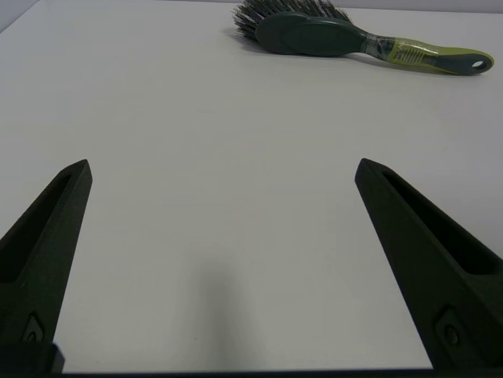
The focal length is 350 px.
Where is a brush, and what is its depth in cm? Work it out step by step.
Location: (296, 25)
Edges: (233, 14), (493, 59)
Apparent size = sqrt((493 - 233)**2 + (59 - 14)**2) = 264 px
Actual size ~ 30.2 cm
Distance from the camera = focal length * actual size / apparent size = 350 * 30.2 / 264 = 40.0 cm
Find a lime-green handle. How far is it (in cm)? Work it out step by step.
Location: (456, 60)
Edges: (391, 50), (492, 66)
Apparent size = sqrt((492 - 391)**2 + (66 - 50)**2) = 102 px
Actual size ~ 11.5 cm
Distance from the camera = focal length * actual size / apparent size = 350 * 11.5 / 102 = 39.5 cm
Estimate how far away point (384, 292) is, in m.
0.199
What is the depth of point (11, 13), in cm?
51.1
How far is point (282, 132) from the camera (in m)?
0.315
